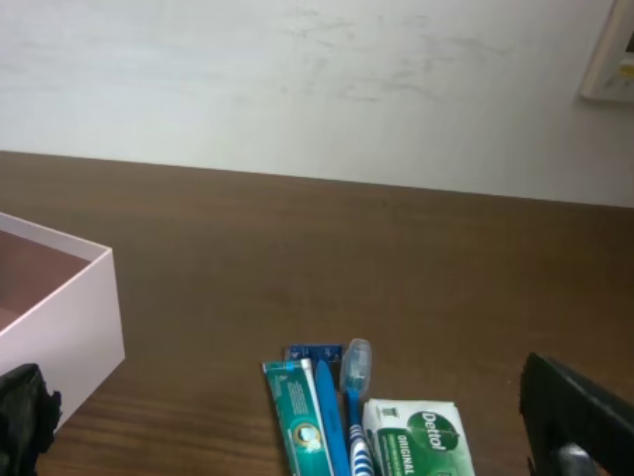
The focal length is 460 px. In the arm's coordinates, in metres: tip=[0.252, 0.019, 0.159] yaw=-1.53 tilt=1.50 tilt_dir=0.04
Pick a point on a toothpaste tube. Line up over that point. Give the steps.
Toothpaste tube: at (289, 375)
Where the gripper would land: below the picture
Offset right in the picture ~ 0.026 m
Offset up in the picture ~ 0.152 m
Picture right, in the arm's axes = (cos(yaw), sin(yaw)) = (cos(-1.53), sin(-1.53)) = (0.041, -0.999)
Picture up, in the arm's axes = (-sin(yaw), cos(yaw)) = (0.999, 0.041)
Move = offset right * picture right + offset up * picture up = 0.026 * (0.041, -0.999) + 0.152 * (0.999, 0.041) = (0.153, -0.020) m
New position = tip + move = (0.252, 0.019) + (0.153, -0.020) = (0.405, -0.001) m
Distance to move = sqrt(0.153**2 + (-0.020)**2) = 0.154 m
Lined up already (within 0.02 m)? 0.154 >= 0.02, so no
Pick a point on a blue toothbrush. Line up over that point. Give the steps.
Blue toothbrush: at (358, 357)
Where the gripper would land: below the picture
Offset right in the picture ~ 0.072 m
Offset up in the picture ~ 0.159 m
Picture right, in the arm's axes = (cos(yaw), sin(yaw)) = (cos(-1.53), sin(-1.53)) = (0.041, -0.999)
Picture up, in the arm's axes = (-sin(yaw), cos(yaw)) = (0.999, 0.041)
Move = offset right * picture right + offset up * picture up = 0.072 * (0.041, -0.999) + 0.159 * (0.999, 0.041) = (0.162, -0.065) m
New position = tip + move = (0.252, 0.019) + (0.162, -0.065) = (0.414, -0.046) m
Distance to move = sqrt(0.162**2 + (-0.065)**2) = 0.175 m
Lined up already (within 0.02 m)? 0.175 >= 0.02, so no
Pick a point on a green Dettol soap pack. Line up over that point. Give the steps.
Green Dettol soap pack: at (414, 427)
Where the gripper would land: below the picture
Offset right in the picture ~ 0.092 m
Offset up in the picture ~ 0.099 m
Picture right, in the arm's axes = (cos(yaw), sin(yaw)) = (cos(-1.53), sin(-1.53)) = (0.041, -0.999)
Picture up, in the arm's axes = (-sin(yaw), cos(yaw)) = (0.999, 0.041)
Move = offset right * picture right + offset up * picture up = 0.092 * (0.041, -0.999) + 0.099 * (0.999, 0.041) = (0.103, -0.088) m
New position = tip + move = (0.252, 0.019) + (0.103, -0.088) = (0.355, -0.069) m
Distance to move = sqrt(0.103**2 + (-0.088)**2) = 0.135 m
Lined up already (within 0.02 m)? 0.135 >= 0.02, so no
